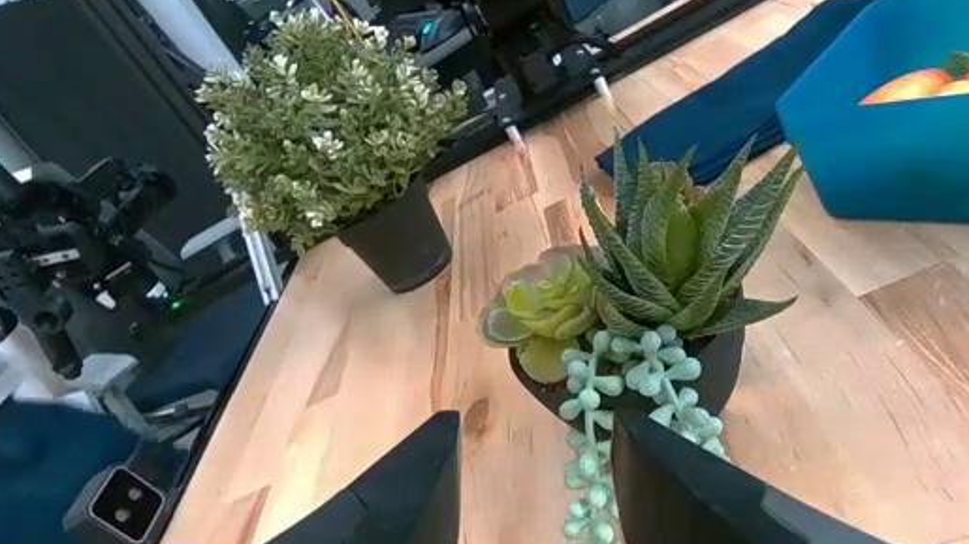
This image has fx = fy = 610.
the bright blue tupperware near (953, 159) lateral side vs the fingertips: right
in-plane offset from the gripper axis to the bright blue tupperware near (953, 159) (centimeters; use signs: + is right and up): [18.7, 3.4]
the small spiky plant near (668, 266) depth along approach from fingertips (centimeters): 10.9
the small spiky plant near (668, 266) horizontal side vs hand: right
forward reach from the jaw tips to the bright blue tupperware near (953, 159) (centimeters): 17.1
